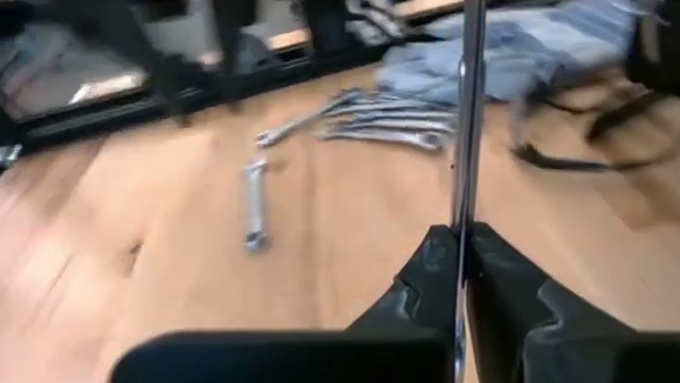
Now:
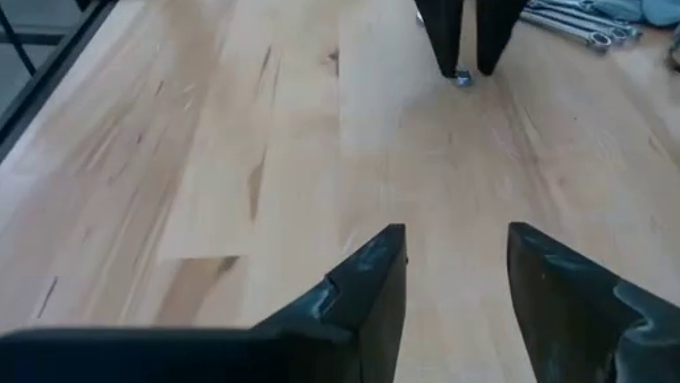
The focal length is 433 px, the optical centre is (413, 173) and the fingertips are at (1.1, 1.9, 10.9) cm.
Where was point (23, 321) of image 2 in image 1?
out of view
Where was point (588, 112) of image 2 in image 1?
[401, 244]
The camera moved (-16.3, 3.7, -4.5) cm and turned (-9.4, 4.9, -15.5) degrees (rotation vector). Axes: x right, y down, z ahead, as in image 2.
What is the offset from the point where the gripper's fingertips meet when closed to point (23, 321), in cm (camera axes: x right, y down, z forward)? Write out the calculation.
Match in image 1: out of view, so can't triangulate
Estimated depth: about 17.9 cm
Right of the camera: about -16.3 cm
Down from the camera: about 6.2 cm
From the fingertips = (right, down, depth) - fingertips = (-16.3, 6.2, 17.9) - (1.1, 1.9, 10.9) = (-17.4, 4.3, 7.0) cm
Would the fingertips close on that exact spot? no
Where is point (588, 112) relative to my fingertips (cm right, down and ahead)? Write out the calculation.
Match in image 1: (401, 244)
Lens distortion: small
Corrected for the turn = (401, 244) rotated by (9.4, -4.9, 15.5) degrees = (356, 163)
Disparity in x = 356 - 588 = -232 px
Pixels from centre = 356 - 413 = -57 px
Depth = (focal length * move right - pixels from centre * move ahead) / disparity = (433 * (-16.3) - (-57) * (-4.5)) / (-232) = (-7057.9 - 256.5) / (-232) = -7314.4 / (-232) = 31.5 cm
Right of the camera = (x - centre x) * depth / focal length = (588 - 413) * 31.5 / 433 = 12.7 cm
Down from the camera = (y - centre y) * depth / focal length = (112 - 173) * 31.5 / 433 = -4.4 cm
From the fingertips = (right, down, depth) - fingertips = (12.7, -4.4, 31.5) - (1.1, 1.9, 10.9) = (11.6, -6.3, 20.6) cm
Would the fingertips close on that exact spot? no
